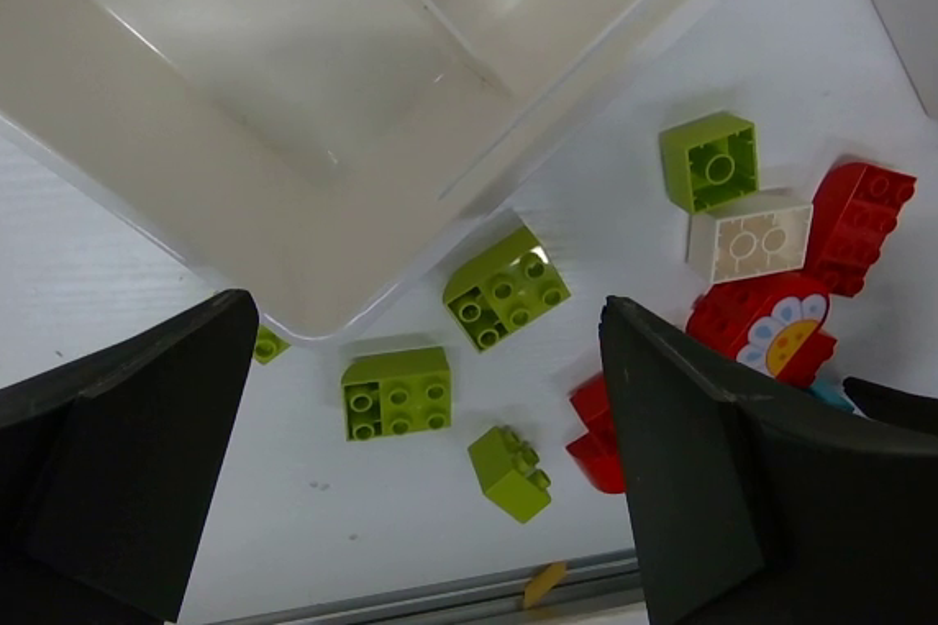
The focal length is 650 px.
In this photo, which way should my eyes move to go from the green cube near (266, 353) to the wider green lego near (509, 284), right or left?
right
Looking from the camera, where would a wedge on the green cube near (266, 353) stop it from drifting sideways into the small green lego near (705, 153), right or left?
right
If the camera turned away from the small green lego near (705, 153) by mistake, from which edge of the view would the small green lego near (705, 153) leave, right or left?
right
